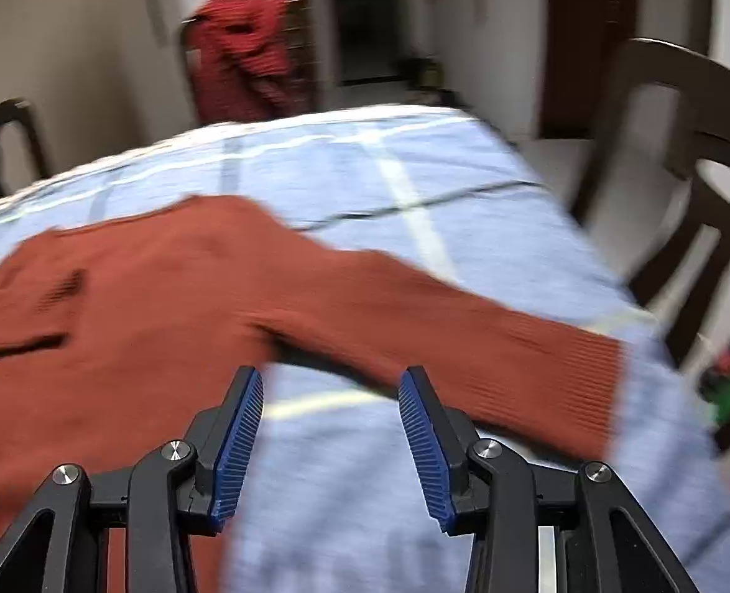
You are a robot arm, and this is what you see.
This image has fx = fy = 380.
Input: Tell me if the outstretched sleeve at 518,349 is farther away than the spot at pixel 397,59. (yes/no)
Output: No
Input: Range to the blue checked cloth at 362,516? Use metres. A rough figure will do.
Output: 0.15 m
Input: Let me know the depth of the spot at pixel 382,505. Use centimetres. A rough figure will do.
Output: 16 cm
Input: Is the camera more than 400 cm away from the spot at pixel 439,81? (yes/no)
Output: No
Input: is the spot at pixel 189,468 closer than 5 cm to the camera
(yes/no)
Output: No
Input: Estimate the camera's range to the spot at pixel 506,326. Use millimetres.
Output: 218 mm
